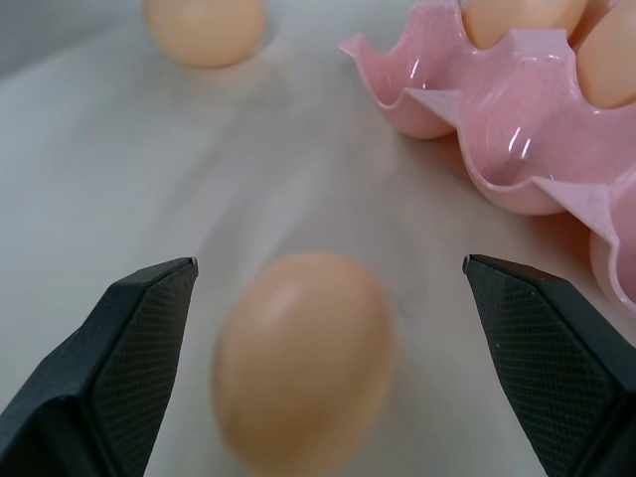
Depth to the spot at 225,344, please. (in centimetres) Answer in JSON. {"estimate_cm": 10.2}
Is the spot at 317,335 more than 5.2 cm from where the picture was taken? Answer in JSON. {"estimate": true}
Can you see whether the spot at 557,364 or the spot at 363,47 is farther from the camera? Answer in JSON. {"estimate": "spot at 363,47"}
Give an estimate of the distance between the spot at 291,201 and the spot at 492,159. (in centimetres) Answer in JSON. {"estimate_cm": 6.9}
